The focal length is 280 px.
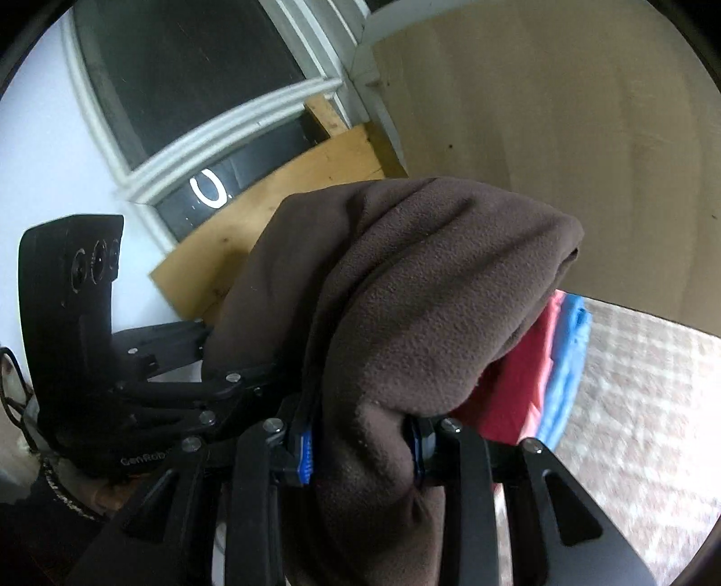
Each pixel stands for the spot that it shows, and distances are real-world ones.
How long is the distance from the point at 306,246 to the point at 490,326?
0.092 m

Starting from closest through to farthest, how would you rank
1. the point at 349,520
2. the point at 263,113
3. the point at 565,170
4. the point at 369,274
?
the point at 349,520 < the point at 369,274 < the point at 565,170 < the point at 263,113

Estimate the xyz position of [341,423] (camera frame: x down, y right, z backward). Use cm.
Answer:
(3.5, -0.6, -7.9)

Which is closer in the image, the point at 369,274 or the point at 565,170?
the point at 369,274

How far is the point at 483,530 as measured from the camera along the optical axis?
0.133 ft

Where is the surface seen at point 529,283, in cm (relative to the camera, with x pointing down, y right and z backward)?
(-0.7, 5.4, -7.6)

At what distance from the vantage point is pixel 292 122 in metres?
0.347

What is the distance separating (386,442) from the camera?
0.074 m

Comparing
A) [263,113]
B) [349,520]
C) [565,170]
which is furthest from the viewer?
[263,113]

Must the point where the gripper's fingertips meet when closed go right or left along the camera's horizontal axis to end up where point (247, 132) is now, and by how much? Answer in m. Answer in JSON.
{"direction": "left", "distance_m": 0.157}

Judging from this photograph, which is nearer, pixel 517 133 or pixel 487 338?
pixel 487 338

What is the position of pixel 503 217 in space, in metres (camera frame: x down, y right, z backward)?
(-0.033, 0.053, -0.090)

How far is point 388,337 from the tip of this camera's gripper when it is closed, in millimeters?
54

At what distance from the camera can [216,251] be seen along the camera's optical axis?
277 millimetres

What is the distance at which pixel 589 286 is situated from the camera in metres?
0.266

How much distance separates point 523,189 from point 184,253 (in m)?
0.402

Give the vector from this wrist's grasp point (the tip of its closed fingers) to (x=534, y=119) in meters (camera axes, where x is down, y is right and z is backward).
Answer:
(-0.242, 0.189, -0.078)

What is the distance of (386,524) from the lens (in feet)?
0.226

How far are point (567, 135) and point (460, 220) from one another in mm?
255

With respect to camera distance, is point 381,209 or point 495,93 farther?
point 495,93

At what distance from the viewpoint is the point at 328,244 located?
0.128 meters

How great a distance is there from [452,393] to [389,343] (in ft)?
0.081

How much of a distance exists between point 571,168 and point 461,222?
256 mm

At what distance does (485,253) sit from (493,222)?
1.4 centimetres

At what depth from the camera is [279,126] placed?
334 mm

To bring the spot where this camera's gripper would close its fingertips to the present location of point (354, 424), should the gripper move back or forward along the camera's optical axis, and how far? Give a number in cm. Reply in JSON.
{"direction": "back", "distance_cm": 5.3}

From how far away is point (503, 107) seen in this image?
0.224m
